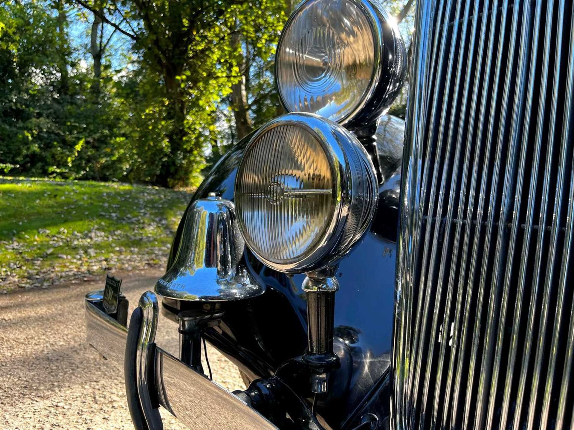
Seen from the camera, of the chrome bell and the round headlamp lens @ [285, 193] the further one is the chrome bell.
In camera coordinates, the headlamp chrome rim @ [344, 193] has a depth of 92.6 cm.
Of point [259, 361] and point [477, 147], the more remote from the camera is point [259, 361].
